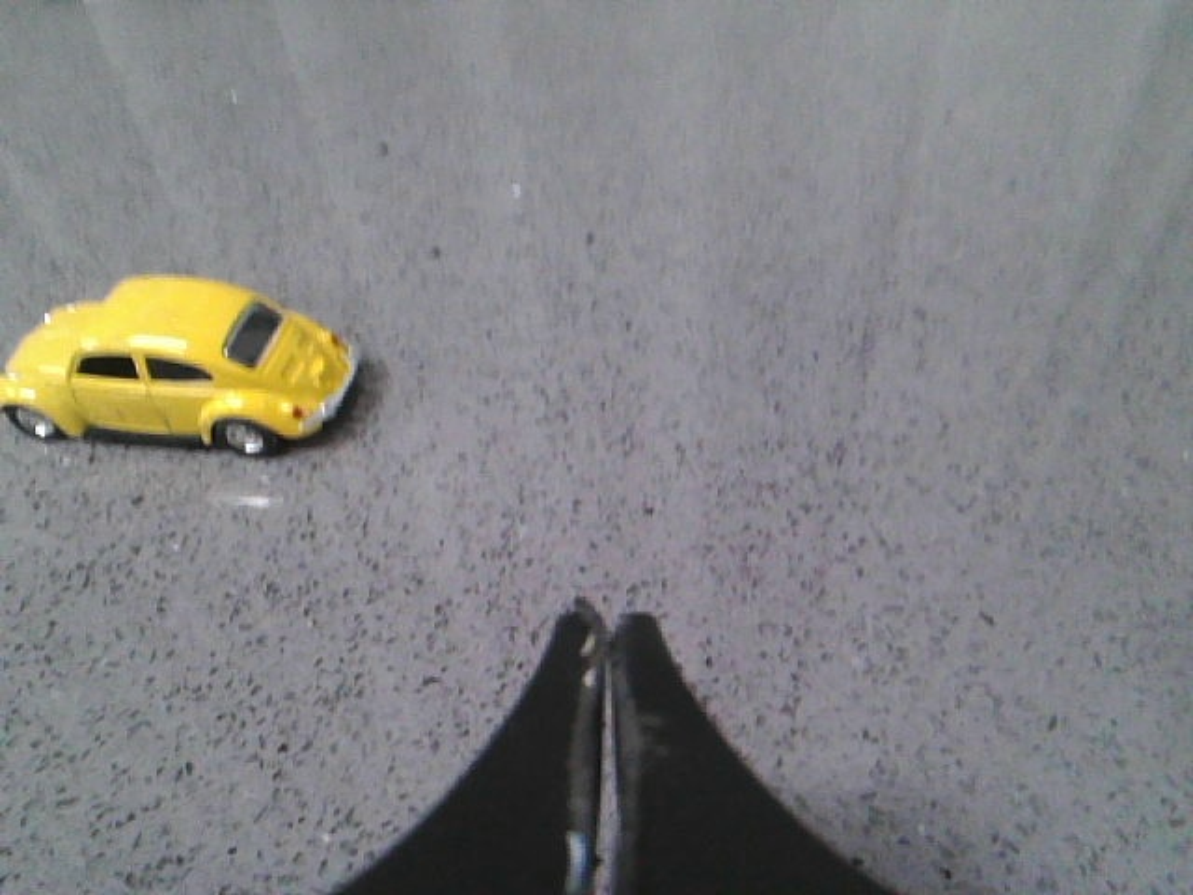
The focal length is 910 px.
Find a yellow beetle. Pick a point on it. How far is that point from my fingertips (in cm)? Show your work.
Where the fingertips would meet: pixel (608, 675), depth ≈ 11.7 cm
Yellow beetle: pixel (179, 355), depth ≈ 26.1 cm
Ahead = object depth − fingertip depth = 26.1 − 11.7 = 14.4 cm
Right of the fingertips ≈ -12.1 cm
Down from the fingertips ≈ -5.2 cm
Straight-line distance = √(ahead² + right² + down²) = √(14.4² + (-12.1)² + (-5.2)²) = 19.5 cm
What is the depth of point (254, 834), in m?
0.20
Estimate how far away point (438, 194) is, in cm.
38.2
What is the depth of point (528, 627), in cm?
23.1
